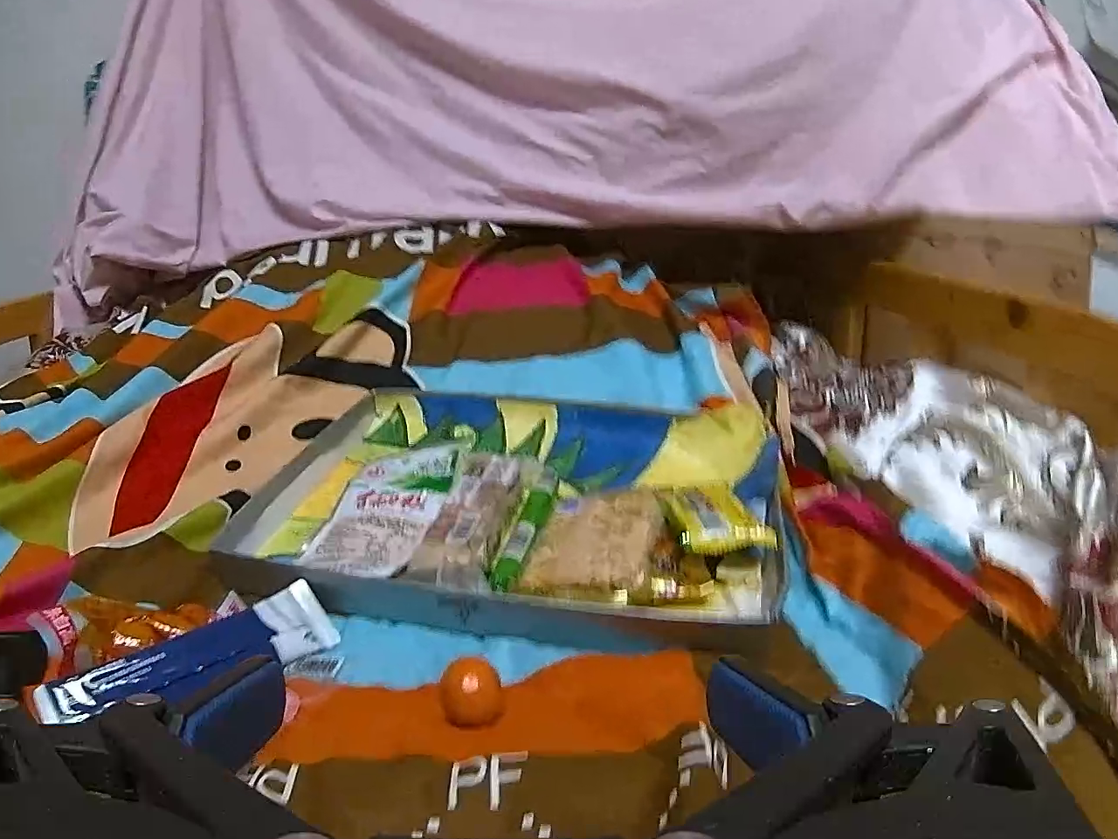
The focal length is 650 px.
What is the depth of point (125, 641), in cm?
31.7
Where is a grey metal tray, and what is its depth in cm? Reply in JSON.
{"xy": [489, 614], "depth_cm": 34.7}
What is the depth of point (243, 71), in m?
0.808
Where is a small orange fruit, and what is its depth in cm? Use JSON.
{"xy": [472, 690], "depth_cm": 29.4}
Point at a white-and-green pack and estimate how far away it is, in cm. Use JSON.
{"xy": [393, 505], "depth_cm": 46.4}
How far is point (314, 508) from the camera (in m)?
0.493
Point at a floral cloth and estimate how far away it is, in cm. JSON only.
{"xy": [1013, 470], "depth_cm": 33.0}
